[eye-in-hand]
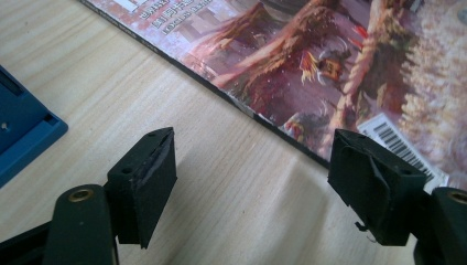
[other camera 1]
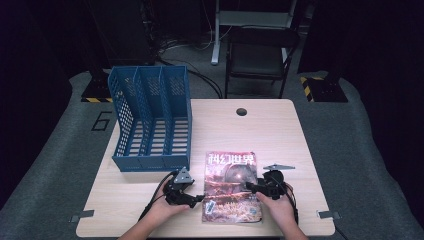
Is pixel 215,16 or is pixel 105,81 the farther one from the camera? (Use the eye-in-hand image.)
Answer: pixel 215,16
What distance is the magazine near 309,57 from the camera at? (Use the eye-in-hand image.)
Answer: 137 millimetres
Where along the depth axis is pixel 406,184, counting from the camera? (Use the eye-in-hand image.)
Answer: 63 millimetres
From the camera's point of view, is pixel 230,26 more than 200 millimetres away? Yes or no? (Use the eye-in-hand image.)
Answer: no
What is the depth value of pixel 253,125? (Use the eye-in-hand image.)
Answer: 121 millimetres
